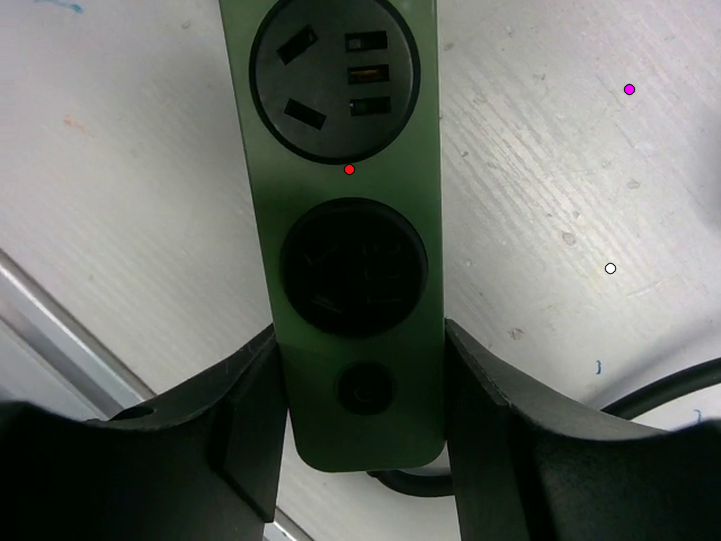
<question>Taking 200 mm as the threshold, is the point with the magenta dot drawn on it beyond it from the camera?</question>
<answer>no</answer>
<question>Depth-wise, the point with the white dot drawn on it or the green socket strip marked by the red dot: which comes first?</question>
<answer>the green socket strip marked by the red dot</answer>
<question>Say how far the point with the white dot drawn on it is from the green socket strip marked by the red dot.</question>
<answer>94 mm</answer>
